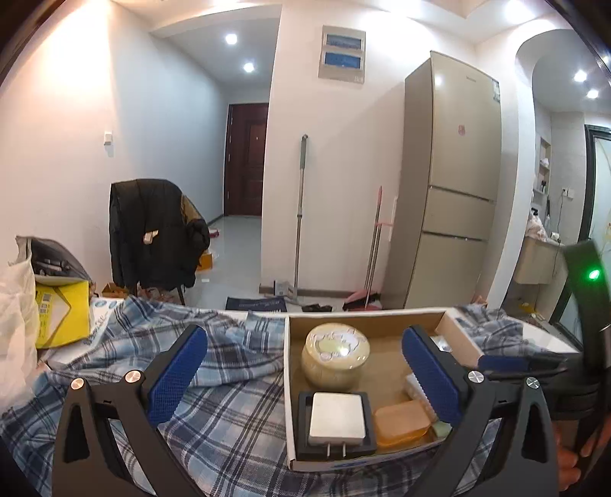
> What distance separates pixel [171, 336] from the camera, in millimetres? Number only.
244
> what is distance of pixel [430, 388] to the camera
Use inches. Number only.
3
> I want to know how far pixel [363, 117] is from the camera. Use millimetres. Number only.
1360
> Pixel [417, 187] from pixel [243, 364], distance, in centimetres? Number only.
131
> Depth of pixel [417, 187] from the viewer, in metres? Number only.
1.20
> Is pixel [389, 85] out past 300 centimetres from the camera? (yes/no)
No
